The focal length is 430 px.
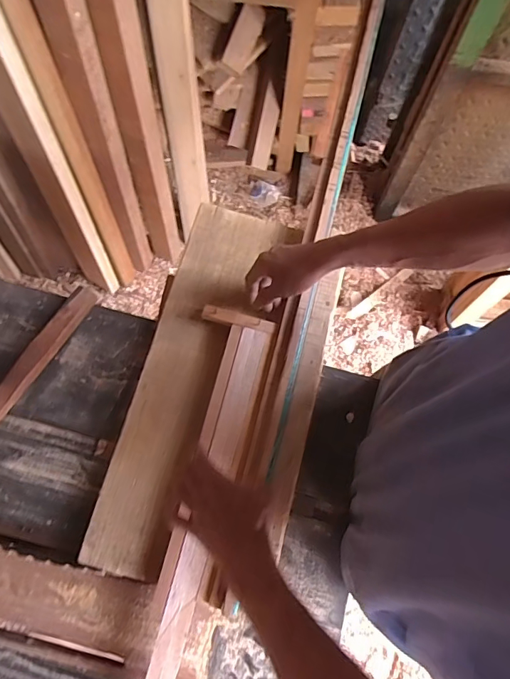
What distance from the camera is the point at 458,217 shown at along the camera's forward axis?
1.392 ft

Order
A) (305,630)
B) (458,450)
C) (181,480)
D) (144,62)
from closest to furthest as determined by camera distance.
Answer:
1. (458,450)
2. (305,630)
3. (181,480)
4. (144,62)

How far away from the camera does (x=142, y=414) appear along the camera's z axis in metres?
0.605

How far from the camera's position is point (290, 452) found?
571 millimetres

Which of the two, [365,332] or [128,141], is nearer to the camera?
[128,141]

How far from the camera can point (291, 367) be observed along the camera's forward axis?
0.594 meters

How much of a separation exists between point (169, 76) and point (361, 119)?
0.985m

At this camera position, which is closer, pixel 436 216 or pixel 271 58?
pixel 436 216

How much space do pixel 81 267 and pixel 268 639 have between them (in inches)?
50.96

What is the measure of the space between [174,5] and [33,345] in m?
0.714

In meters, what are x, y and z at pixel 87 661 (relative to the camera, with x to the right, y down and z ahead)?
(-0.210, 0.404, 0.545)

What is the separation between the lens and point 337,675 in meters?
0.337

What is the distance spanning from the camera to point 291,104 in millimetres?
1358

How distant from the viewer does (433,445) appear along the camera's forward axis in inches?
13.29

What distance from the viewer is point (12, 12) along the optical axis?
0.740m

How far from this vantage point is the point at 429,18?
1.244 m

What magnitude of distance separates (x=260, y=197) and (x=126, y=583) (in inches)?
52.35

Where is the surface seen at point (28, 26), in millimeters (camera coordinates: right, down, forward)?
(-399, -552, 767)

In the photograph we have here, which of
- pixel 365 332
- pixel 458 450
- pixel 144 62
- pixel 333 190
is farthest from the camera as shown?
pixel 365 332

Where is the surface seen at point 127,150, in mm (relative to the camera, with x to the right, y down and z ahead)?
(-311, -461, 1059)

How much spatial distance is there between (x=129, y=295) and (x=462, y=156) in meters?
1.110

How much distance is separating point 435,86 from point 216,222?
2.448ft
